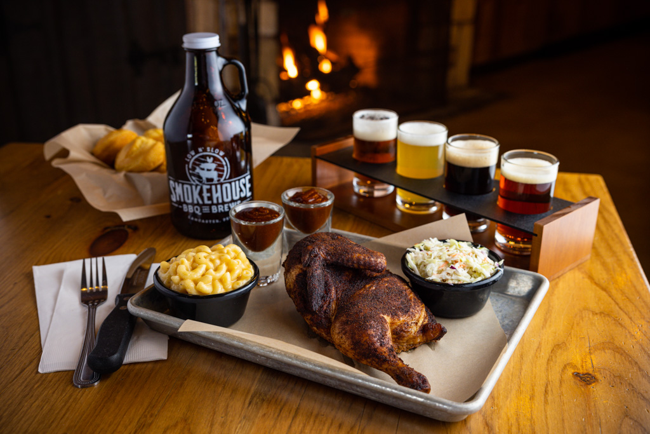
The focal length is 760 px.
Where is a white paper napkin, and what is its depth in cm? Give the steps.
Pixel: (75, 314)
Endpoints: (35, 295), (165, 347)
Apparent span = sqrt((165 - 35)**2 + (347 - 295)**2) = 140 px
Physical span ~ 13.7 cm
Distance = focal length * physical span / apparent span = 760 * 13.7 / 140 = 74.4 cm
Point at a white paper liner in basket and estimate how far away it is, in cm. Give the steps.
Pixel: (131, 184)
Endpoints: (54, 166), (294, 135)
Apparent span = sqrt((294 - 54)**2 + (166 - 135)**2) = 242 px
Physical span ~ 31.6 cm
Distance = focal length * physical span / apparent span = 760 * 31.6 / 242 = 99.2 cm
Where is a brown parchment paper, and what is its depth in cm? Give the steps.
Pixel: (431, 360)
Endpoints: (186, 321), (506, 340)
Apparent span = sqrt((506 - 186)**2 + (340 - 321)**2) = 321 px
Physical span ~ 29.5 cm
Distance = focal length * physical span / apparent span = 760 * 29.5 / 321 = 69.8 cm
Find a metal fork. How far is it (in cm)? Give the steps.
Pixel: (91, 303)
Endpoints: (84, 386), (96, 258)
Apparent span = sqrt((96 - 84)**2 + (386 - 258)**2) = 129 px
Physical span ~ 12.1 cm
Distance = focal length * physical span / apparent span = 760 * 12.1 / 129 = 71.3 cm
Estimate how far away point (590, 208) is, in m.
0.84
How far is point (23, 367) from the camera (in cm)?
68.5
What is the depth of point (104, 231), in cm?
95.4
